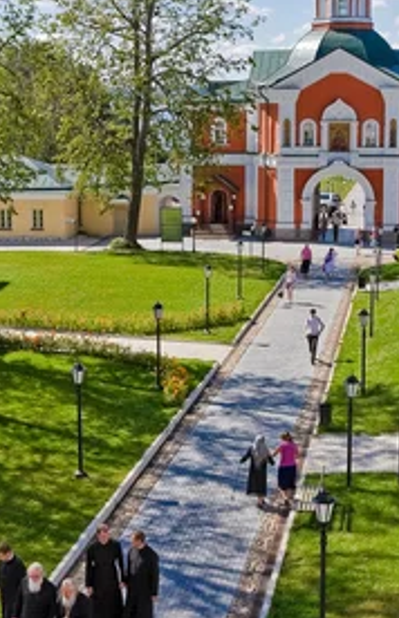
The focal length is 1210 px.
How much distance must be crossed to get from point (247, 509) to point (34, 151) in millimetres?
13000

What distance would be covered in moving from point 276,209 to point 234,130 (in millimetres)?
3796

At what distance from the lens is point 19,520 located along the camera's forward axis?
1727cm

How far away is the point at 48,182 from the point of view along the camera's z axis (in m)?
53.0

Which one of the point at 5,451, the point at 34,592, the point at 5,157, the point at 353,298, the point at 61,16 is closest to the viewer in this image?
the point at 34,592

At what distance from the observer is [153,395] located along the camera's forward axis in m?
24.6

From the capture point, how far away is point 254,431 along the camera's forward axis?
22462 millimetres

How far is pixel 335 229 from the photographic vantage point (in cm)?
5148

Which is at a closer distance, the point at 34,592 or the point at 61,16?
the point at 34,592

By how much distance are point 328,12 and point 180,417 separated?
118ft

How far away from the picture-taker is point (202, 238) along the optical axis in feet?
174

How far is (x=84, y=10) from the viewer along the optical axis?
45029mm

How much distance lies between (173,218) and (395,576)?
3537 cm

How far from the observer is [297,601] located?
47.1 ft

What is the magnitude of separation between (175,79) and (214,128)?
5.45 metres

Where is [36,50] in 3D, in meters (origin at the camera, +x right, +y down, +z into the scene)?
(-3.77, -6.00, 28.48)

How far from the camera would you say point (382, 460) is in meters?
20.5

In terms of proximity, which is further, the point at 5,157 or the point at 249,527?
the point at 5,157

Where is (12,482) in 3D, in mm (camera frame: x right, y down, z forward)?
(-2952, 2741, 19042)

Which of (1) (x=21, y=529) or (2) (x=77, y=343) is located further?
(2) (x=77, y=343)

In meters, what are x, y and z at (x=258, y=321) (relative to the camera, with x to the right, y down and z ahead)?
(1.66, 0.35, 33.82)

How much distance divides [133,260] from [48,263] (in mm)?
3045

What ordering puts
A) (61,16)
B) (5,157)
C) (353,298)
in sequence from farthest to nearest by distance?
(61,16)
(353,298)
(5,157)
